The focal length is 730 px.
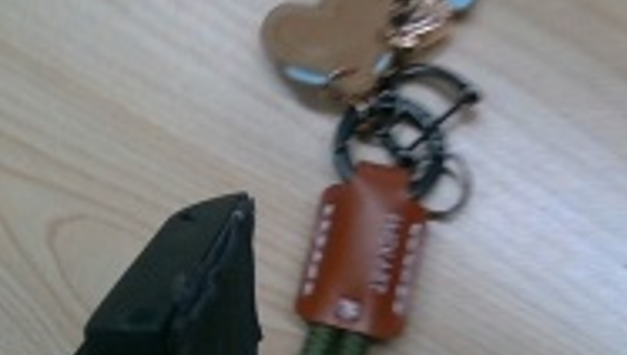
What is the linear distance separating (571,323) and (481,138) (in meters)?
0.05

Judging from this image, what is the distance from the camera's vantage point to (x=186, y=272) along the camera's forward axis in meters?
0.08

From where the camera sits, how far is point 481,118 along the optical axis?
0.18 metres

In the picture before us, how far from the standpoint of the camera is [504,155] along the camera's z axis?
0.18 meters

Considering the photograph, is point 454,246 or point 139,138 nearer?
point 454,246

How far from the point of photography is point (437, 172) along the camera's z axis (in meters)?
0.18

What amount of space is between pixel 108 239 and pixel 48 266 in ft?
0.06

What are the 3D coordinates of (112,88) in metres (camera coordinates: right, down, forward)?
(-0.053, -0.024, 0.202)

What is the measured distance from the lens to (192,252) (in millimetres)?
85

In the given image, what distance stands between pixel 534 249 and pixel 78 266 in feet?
0.37

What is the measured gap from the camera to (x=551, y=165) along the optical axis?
17.5 centimetres

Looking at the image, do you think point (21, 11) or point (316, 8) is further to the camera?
point (21, 11)

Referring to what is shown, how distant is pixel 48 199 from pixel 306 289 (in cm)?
7.6

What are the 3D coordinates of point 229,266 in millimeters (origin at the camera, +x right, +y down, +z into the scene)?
(-10, 11, 88)

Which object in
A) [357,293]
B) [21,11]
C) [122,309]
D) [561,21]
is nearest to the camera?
[122,309]

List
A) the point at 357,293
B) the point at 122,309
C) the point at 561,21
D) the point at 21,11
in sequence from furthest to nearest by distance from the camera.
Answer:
the point at 21,11, the point at 561,21, the point at 357,293, the point at 122,309

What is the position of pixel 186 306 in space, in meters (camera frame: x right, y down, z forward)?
(-0.013, 0.013, 0.075)

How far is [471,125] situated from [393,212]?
3.3 centimetres

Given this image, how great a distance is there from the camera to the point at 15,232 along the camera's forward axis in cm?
19.5

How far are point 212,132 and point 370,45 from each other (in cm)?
4.6

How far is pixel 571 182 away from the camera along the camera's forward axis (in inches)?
6.82

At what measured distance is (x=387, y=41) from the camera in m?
0.18
